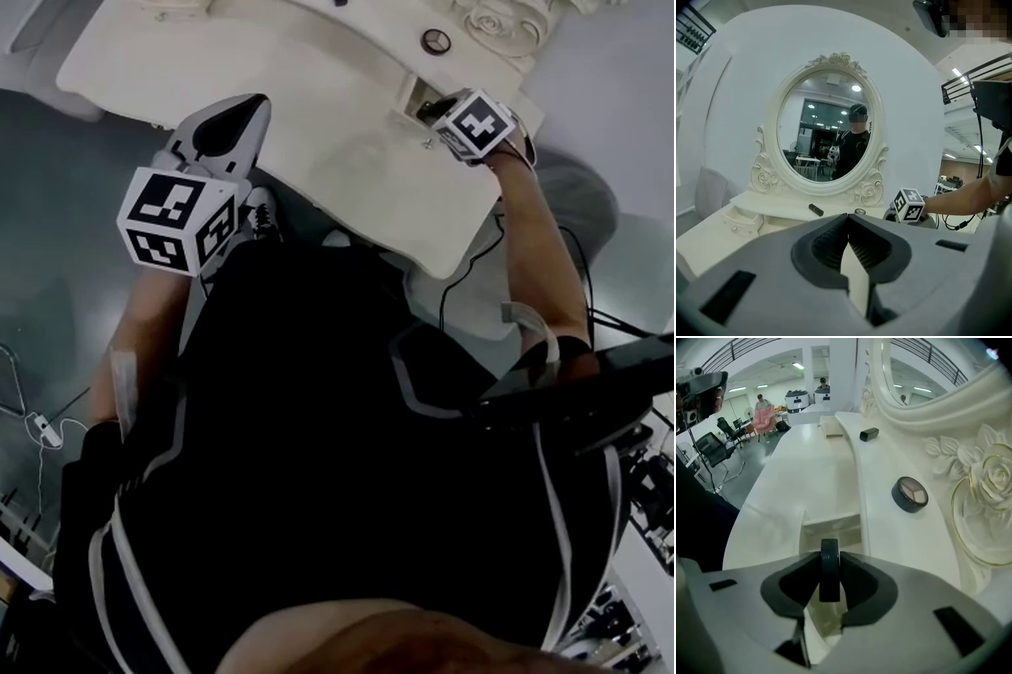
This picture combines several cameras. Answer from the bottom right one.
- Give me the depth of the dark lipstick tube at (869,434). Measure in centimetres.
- Roughly 20.4 centimetres
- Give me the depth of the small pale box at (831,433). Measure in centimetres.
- Roughly 38.5 centimetres
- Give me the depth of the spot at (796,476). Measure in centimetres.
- Roughly 25.5 centimetres
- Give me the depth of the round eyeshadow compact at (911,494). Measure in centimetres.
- Roughly 11.7 centimetres
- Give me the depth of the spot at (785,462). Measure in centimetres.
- Roughly 28.5 centimetres
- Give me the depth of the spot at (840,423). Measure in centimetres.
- Roughly 32.9 centimetres
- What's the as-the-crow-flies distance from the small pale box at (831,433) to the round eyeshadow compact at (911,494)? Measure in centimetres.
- Roughly 43.3 centimetres
